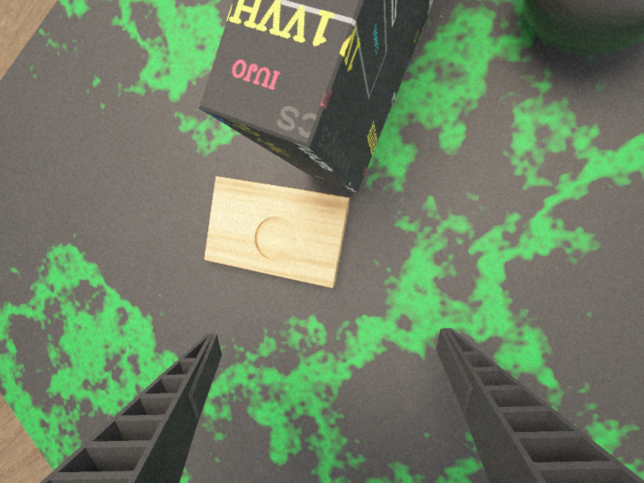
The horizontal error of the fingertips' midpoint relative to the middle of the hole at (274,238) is 2.4 inches.
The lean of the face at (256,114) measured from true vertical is 90°.
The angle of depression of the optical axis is 77°.
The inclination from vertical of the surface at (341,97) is 0°.
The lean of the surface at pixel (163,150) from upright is 90°.
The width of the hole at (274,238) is 1.1 inches.
